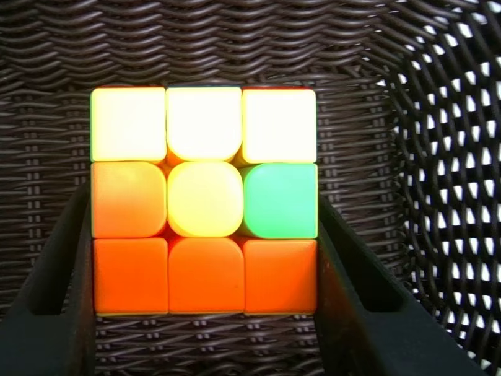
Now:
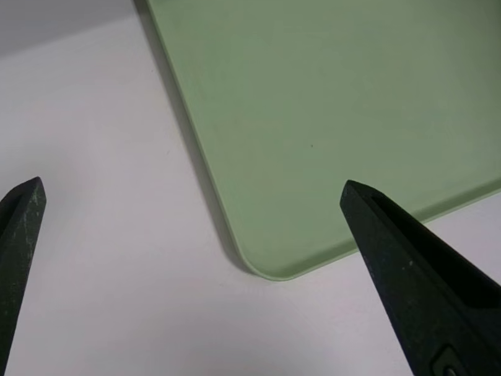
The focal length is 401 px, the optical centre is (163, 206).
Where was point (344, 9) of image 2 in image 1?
out of view
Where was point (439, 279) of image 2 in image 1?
on the gripper
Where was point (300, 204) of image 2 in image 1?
out of view
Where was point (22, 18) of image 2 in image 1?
out of view
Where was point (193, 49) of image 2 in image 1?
out of view
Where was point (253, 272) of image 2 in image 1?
out of view
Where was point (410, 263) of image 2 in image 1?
on the gripper
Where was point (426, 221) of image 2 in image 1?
out of view
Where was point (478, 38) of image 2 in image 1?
out of view
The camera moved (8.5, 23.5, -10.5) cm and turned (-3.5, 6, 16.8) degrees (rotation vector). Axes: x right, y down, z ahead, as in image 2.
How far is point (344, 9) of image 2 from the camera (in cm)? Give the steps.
In image 1: out of view, so can't triangulate
Depth ≈ 32.0 cm
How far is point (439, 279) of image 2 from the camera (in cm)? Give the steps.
In image 1: it moves with the camera, so can't triangulate
Depth ≈ 8.1 cm
